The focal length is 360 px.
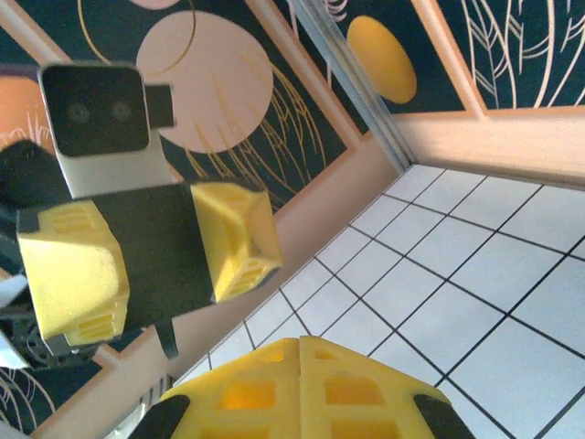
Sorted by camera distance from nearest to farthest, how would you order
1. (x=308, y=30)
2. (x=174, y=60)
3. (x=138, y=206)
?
(x=138, y=206)
(x=174, y=60)
(x=308, y=30)

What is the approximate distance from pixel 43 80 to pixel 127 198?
0.195 feet

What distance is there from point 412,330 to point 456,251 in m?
0.14

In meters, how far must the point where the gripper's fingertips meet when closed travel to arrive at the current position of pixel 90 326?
0.07

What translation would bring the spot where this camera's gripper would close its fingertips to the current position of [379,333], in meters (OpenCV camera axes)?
(0.121, 0.120, 0.413)

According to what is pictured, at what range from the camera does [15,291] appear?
28.3 cm

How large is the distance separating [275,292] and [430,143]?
0.44 meters

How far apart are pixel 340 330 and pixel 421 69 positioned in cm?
44.2

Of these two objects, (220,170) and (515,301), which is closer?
(515,301)

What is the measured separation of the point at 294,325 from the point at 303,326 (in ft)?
0.07

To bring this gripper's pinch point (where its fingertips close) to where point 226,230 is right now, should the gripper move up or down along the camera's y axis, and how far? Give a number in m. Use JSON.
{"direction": "up", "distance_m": 0.031}

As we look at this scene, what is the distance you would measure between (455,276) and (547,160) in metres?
0.22

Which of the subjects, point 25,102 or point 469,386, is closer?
point 469,386

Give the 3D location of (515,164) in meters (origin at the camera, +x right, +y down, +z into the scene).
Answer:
(0.355, -0.094, 0.569)

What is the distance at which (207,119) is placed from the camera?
0.70 meters

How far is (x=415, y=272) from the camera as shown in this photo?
549 mm

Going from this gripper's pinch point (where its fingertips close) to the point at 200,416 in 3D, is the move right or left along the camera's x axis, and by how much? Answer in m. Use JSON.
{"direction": "left", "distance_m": 0.017}

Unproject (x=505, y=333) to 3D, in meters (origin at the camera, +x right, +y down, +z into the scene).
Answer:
(0.235, 0.121, 0.394)

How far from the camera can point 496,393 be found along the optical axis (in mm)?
356

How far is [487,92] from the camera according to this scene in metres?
0.51

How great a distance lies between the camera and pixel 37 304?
10.9cm

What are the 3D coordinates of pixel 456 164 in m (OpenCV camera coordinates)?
(0.319, -0.115, 0.698)

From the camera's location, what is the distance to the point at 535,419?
1.055 feet

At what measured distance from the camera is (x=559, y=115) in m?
0.44

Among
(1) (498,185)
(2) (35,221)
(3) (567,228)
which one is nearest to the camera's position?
(2) (35,221)

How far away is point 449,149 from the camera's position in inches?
27.08

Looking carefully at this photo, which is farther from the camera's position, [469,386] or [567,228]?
[567,228]
